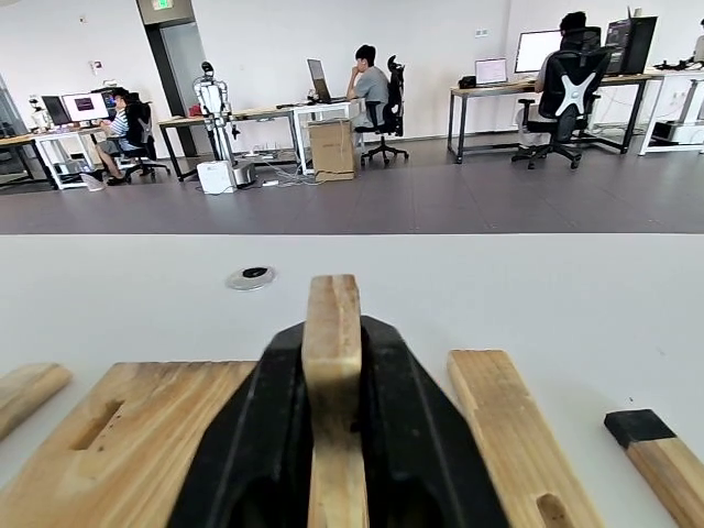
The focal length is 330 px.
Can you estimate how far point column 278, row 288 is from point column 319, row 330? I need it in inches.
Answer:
Approximately 10.2 in.
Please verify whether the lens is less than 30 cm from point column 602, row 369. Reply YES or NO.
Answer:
YES.
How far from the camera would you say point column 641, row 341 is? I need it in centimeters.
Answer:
Approximately 22.5 cm.
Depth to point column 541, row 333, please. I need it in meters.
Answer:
Approximately 0.240 m.
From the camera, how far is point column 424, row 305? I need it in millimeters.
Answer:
Approximately 280 mm.
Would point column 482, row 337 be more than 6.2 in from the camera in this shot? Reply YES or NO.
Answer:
YES.
